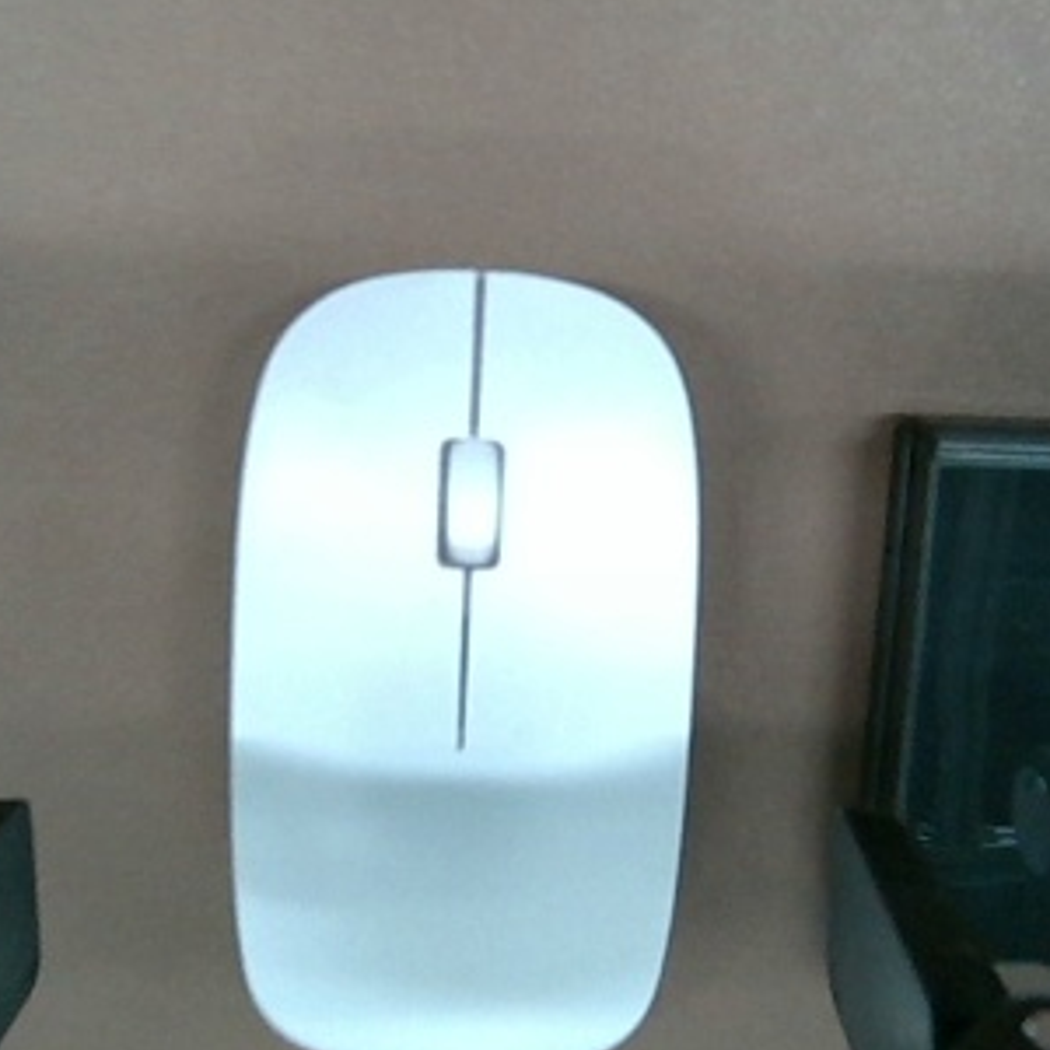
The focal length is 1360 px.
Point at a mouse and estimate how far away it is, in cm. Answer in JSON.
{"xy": [474, 470], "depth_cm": 16.1}
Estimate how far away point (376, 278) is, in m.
0.178
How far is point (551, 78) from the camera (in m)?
0.174
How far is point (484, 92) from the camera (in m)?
0.175
